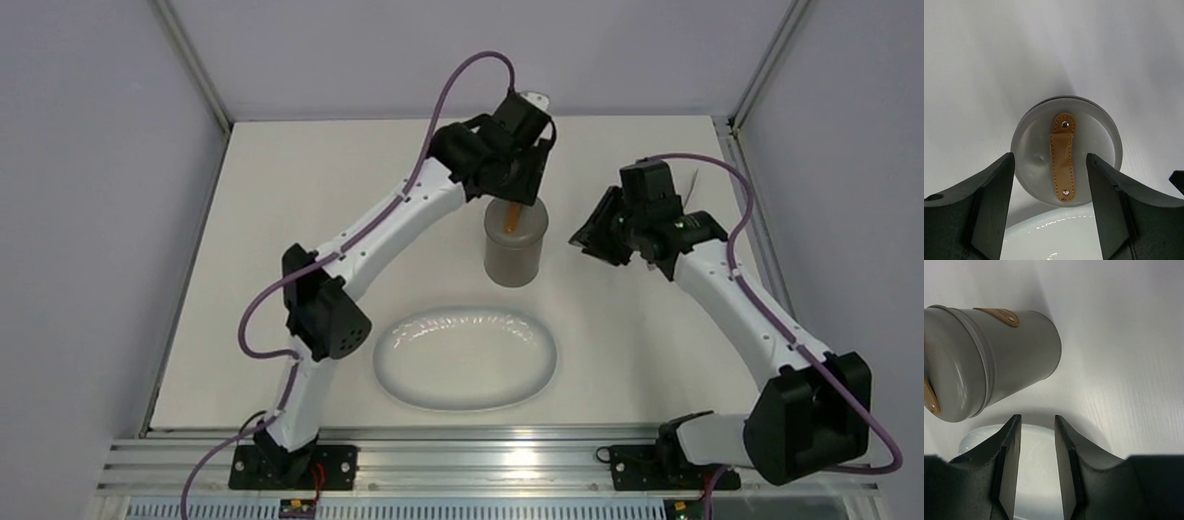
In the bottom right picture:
right shift needed to reach the lunch box located at (1011, 352)?
A. No
B. Yes
A
How much farther forward along the gripper's pointing direction is the lunch box located at (1011, 352) than the fingertips?
A. 0.039 m
B. 0.305 m
C. 0.078 m
D. 0.154 m
C
